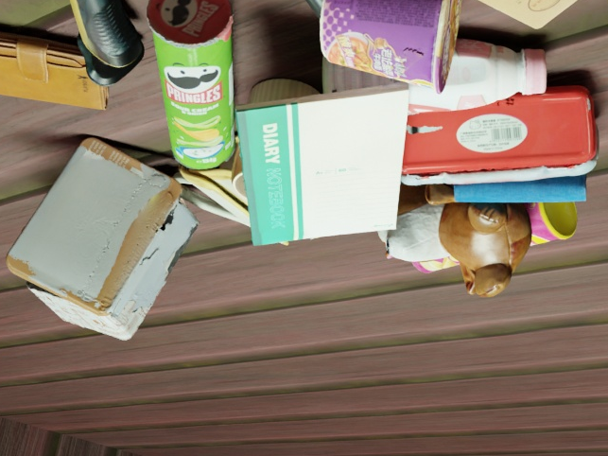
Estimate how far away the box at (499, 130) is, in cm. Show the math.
Edge pixels: (404, 150), (597, 127)
True span across the view: about 19.5 cm
Span in pixels = sqrt((597 - 404)^2 + (150 - 127)^2) = 194 px
Focal length: about 870 px
Distance = focal length * true span / span in pixels = 870 * 19.5 / 194 = 87.4 cm
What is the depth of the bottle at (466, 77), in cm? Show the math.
Edge pixels: (322, 92), (545, 60)
True span across the view: about 20.3 cm
Span in pixels = sqrt((545 - 322)^2 + (92 - 60)^2) = 225 px
Distance = focal length * true span / span in pixels = 870 * 20.3 / 225 = 78.5 cm
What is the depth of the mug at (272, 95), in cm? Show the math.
Edge pixels: (309, 84), (236, 190)
True span across the view: about 13.2 cm
Span in pixels = sqrt((309 - 236)^2 + (190 - 84)^2) = 129 px
Distance = focal length * true span / span in pixels = 870 * 13.2 / 129 = 89.0 cm
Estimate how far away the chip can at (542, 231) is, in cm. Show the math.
Edge pixels: (413, 263), (577, 221)
True span across the view: about 20.5 cm
Span in pixels = sqrt((577 - 413)^2 + (263 - 221)^2) = 169 px
Distance = focal length * true span / span in pixels = 870 * 20.5 / 169 = 105.5 cm
